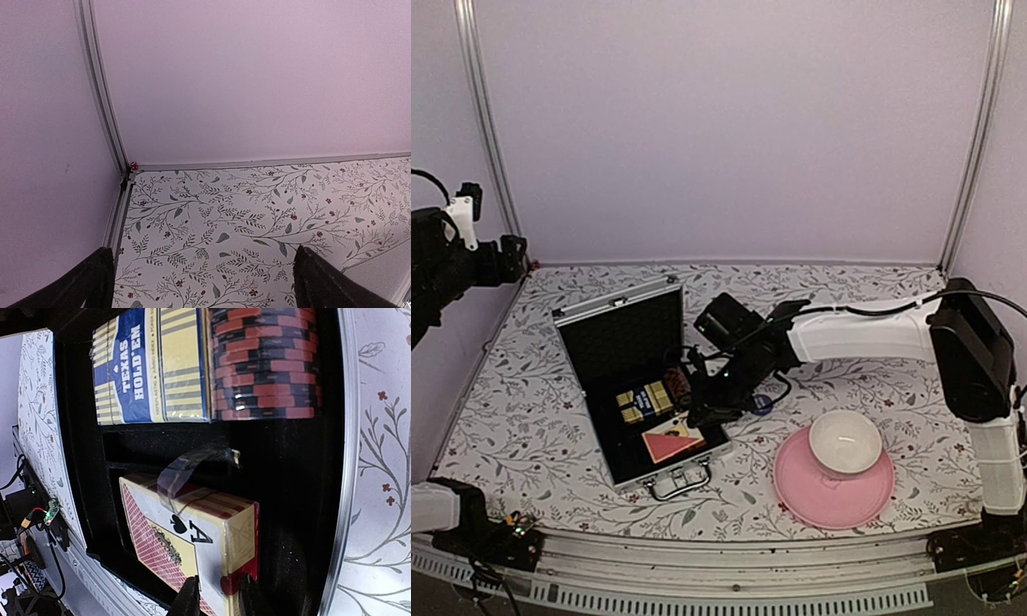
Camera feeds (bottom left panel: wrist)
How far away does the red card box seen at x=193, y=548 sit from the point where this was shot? 0.103m.
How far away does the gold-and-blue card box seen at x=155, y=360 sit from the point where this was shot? 0.107m.
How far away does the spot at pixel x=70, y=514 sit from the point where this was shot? 0.291m.
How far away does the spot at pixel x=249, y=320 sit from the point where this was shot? 0.060m.
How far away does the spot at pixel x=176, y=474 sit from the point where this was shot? 0.104m.
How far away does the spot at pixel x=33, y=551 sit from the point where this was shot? 0.555m.
